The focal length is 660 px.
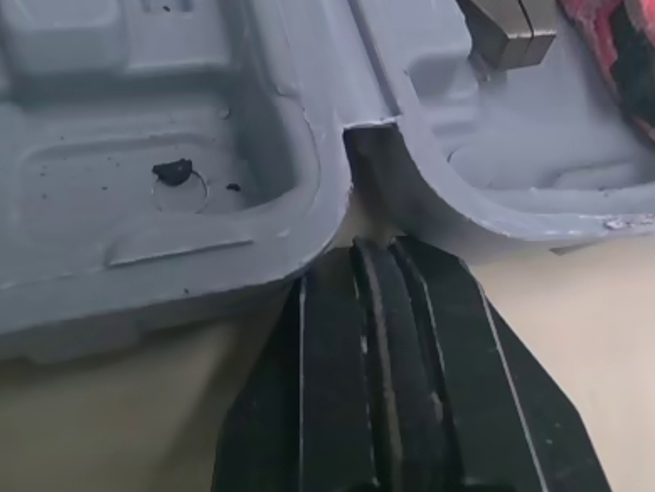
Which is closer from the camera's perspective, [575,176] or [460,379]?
[460,379]

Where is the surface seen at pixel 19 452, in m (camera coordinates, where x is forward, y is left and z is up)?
(0.085, 0.038, -0.025)

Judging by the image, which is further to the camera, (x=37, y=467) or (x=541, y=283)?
(x=541, y=283)

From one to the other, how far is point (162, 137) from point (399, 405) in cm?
5.4

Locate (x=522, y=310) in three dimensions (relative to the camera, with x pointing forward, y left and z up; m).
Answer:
(0.106, -0.031, -0.010)

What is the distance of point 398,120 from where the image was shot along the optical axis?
91 mm

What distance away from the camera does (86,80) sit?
0.310 feet

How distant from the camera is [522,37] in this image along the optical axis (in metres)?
0.112

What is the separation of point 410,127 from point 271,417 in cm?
4.4

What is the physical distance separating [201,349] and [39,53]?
4.6 cm

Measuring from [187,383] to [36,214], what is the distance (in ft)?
0.099

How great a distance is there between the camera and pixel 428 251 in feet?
0.296

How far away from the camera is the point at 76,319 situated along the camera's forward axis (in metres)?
0.069

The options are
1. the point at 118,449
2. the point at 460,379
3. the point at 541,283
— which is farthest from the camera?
the point at 541,283

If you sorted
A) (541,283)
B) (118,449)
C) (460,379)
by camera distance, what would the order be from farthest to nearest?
(541,283)
(118,449)
(460,379)

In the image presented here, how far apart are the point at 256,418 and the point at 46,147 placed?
2.04 inches

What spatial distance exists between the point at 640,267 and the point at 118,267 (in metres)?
0.087

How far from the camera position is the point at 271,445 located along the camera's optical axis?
6.4 centimetres

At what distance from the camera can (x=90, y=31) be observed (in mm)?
90

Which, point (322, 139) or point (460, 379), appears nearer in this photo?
point (460, 379)

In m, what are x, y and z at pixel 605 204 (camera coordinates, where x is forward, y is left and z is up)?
(0.095, -0.040, 0.006)

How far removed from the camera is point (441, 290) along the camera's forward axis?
8.0cm

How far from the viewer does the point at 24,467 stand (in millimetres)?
84
